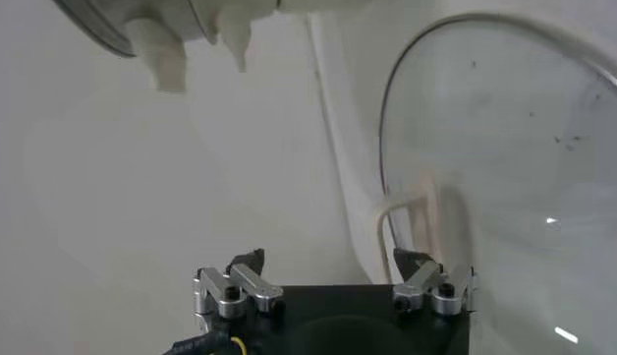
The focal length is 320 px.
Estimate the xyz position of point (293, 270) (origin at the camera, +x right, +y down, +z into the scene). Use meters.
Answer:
(-0.030, 0.186, 0.645)

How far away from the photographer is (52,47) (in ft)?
1.63

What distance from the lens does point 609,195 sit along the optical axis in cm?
13.3

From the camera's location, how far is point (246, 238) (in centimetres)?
61.3

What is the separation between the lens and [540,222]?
0.17 m

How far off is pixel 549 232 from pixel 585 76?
81 mm

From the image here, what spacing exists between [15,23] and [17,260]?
380mm

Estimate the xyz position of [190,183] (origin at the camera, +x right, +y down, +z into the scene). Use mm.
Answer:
(-210, 10, 574)

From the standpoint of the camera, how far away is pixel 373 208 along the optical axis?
461 millimetres

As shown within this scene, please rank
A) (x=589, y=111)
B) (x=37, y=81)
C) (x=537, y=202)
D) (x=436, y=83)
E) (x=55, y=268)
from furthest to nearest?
(x=55, y=268), (x=37, y=81), (x=436, y=83), (x=537, y=202), (x=589, y=111)

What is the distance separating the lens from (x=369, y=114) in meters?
0.38

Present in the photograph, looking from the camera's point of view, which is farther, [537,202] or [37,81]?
[37,81]

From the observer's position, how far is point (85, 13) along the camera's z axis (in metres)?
0.19

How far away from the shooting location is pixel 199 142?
56.4 cm

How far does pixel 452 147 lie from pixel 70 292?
26.47 inches

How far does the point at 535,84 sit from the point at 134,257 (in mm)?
633

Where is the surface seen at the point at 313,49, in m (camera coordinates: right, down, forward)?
(0.009, -0.223, 0.564)

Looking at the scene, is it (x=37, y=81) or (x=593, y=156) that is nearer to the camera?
(x=593, y=156)

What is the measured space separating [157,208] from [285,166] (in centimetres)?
23.9

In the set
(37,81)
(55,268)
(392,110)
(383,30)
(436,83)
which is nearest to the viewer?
(436,83)

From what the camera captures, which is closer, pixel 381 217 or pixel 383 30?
pixel 383 30

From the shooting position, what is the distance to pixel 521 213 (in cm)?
18.3

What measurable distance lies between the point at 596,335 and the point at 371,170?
290mm
